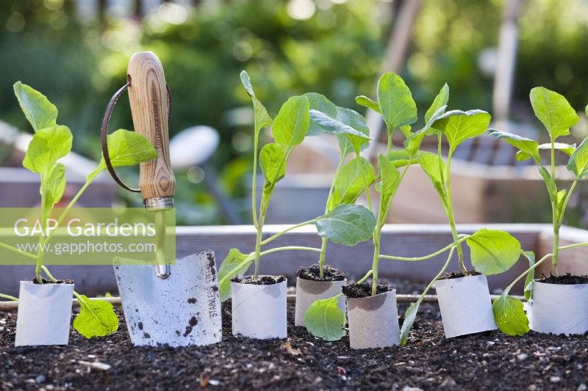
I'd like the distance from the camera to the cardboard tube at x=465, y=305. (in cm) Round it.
86 cm, roughly.
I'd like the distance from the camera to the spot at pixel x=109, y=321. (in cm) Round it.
87 cm, roughly.
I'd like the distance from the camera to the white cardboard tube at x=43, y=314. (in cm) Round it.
83 cm, roughly.
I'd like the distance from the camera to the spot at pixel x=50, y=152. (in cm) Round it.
82 cm, roughly.
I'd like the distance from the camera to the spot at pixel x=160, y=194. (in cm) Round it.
85 cm, roughly.
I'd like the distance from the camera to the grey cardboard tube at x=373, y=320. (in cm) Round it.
85 cm, roughly.
